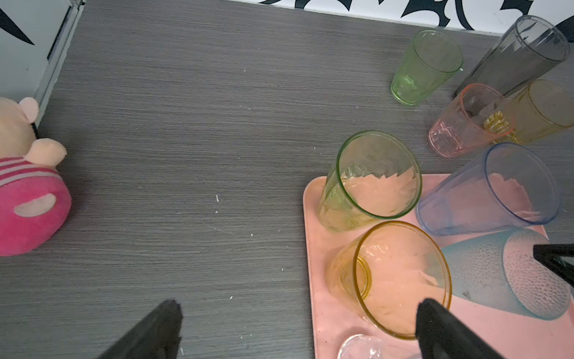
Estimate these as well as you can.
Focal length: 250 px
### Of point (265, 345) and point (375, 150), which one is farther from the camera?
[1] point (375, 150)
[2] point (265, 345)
[2] point (265, 345)

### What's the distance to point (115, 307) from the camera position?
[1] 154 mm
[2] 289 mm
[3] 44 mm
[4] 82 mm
[2] 289 mm

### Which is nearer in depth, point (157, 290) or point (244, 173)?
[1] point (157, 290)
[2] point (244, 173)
[1] point (157, 290)

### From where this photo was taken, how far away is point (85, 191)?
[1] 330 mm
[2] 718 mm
[1] 330 mm

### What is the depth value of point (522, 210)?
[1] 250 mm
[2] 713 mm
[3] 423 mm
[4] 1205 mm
[1] 250 mm

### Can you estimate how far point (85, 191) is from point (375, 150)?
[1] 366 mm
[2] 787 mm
[1] 366 mm

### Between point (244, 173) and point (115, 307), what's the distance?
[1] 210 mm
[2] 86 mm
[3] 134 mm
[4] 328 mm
[1] 210 mm

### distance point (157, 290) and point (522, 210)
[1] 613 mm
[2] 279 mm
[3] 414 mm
[3] 414 mm

